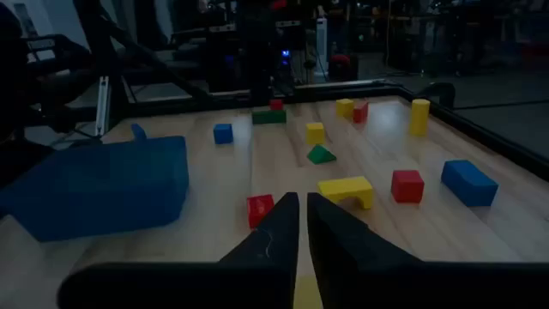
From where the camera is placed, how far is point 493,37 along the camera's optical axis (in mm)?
4182

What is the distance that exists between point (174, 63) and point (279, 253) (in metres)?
1.104

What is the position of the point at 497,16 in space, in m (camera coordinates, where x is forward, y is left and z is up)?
(4.064, -3.260, 2.047)

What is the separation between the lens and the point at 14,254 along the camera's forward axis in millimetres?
308

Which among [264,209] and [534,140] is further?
[534,140]

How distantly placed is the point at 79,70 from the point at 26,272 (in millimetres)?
546

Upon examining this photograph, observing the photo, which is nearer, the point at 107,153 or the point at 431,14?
the point at 107,153

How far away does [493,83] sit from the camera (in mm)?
3748

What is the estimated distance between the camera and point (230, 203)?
365 mm

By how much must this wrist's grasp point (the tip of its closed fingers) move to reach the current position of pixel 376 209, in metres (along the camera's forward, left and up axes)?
(0.229, -0.110, -0.046)

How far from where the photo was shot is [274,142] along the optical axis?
1.710 feet

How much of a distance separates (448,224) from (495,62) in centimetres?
534.1

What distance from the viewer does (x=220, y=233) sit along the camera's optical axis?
0.317 metres

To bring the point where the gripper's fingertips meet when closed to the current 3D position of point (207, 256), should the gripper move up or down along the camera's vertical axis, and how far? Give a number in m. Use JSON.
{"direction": "down", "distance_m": 0.086}

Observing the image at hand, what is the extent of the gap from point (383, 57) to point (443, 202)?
5.342 meters

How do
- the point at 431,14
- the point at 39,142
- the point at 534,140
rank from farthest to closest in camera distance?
the point at 431,14, the point at 534,140, the point at 39,142

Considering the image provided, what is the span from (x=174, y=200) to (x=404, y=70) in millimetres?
5172

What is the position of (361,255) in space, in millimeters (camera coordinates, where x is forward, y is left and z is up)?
(61, -19, -22)

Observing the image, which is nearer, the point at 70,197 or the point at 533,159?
the point at 70,197

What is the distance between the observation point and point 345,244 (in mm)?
65

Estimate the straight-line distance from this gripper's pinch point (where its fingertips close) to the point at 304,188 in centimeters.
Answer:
28.0

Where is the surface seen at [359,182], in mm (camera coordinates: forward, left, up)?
(338, -101, -32)

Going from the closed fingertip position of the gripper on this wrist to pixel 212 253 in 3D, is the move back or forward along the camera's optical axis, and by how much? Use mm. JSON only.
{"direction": "forward", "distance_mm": 182}

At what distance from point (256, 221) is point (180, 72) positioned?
0.869m

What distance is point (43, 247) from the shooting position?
0.315 metres

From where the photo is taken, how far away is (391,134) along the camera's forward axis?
0.523 m

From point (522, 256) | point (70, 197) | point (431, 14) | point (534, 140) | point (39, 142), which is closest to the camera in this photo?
point (522, 256)
